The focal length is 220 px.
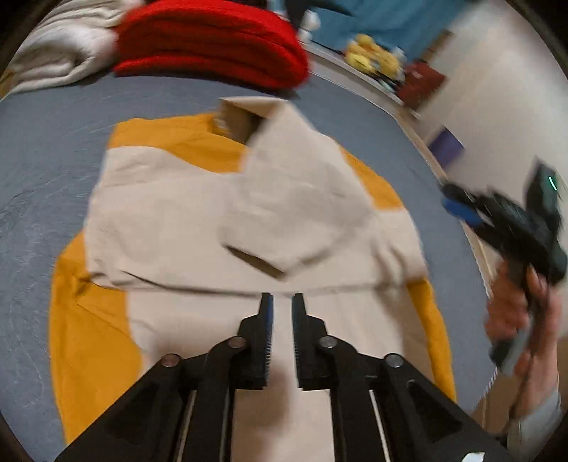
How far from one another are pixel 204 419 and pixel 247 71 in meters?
0.721

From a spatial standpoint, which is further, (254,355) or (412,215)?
(412,215)

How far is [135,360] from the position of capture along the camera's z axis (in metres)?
0.148

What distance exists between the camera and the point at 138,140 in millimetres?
264

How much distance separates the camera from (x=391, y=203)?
0.454 meters

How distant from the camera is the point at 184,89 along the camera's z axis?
16.32 inches

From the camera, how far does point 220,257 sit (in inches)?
9.10

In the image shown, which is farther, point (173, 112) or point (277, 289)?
point (173, 112)

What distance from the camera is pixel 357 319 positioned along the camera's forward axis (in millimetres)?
267

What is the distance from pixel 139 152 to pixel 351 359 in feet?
1.108

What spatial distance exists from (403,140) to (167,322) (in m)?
1.193

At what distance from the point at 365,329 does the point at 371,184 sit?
33.3 cm

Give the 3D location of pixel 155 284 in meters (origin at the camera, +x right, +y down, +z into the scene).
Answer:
(-0.127, 0.043, 0.189)

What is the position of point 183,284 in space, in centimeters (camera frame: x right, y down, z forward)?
(-10.0, 4.4, 20.1)

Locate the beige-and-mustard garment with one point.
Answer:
(227,213)

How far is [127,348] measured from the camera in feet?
0.491

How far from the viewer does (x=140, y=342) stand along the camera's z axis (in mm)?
159

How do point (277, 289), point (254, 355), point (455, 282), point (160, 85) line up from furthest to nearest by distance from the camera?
point (455, 282)
point (160, 85)
point (277, 289)
point (254, 355)
